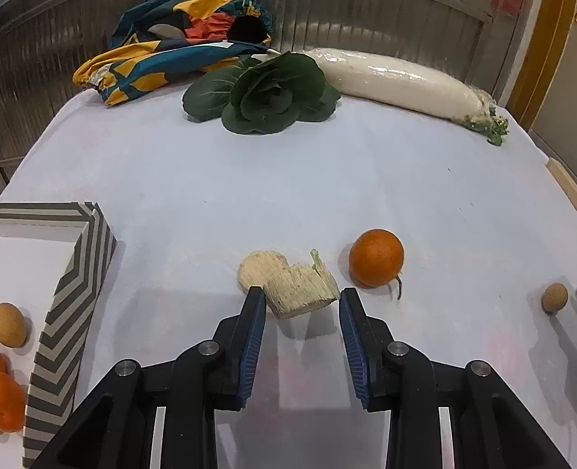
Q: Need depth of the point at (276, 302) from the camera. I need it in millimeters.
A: Depth: 114 mm.
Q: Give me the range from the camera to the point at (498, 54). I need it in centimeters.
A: 40.8 cm or so.
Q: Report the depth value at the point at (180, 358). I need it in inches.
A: It's roughly 2.9 in from the lens.
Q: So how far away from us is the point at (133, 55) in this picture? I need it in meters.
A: I'd say 0.287 m.
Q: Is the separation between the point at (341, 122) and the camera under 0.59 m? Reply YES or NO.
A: YES
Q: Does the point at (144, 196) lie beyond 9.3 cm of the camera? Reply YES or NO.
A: YES
